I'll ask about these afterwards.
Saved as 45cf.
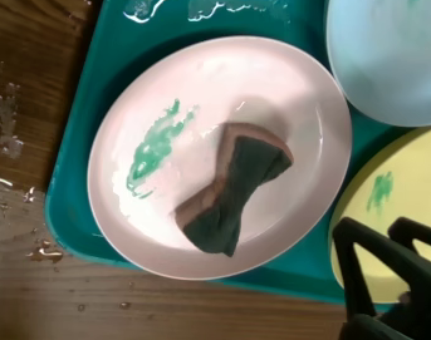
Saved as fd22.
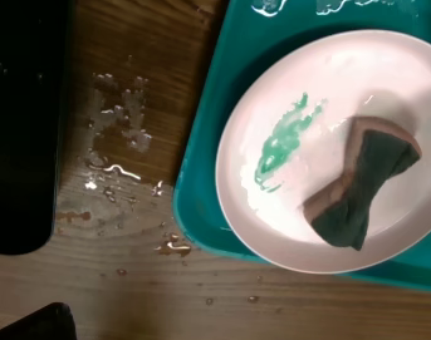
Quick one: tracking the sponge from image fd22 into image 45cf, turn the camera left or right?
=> left
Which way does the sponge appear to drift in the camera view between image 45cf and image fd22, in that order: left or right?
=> right
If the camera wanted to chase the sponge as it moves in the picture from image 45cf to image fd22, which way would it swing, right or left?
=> right
